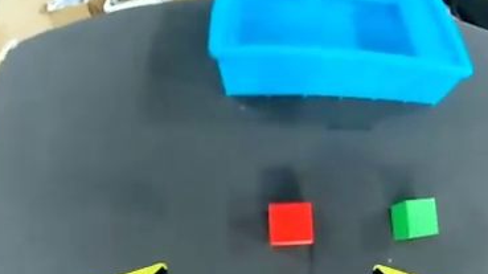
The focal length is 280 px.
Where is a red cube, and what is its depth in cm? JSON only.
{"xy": [291, 219], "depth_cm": 19.5}
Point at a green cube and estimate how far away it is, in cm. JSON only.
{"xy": [411, 216], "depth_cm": 19.7}
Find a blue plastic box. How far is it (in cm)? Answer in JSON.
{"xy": [308, 20], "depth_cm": 28.2}
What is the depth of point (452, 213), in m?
0.225
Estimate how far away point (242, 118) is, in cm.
24.7
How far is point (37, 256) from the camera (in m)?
0.198
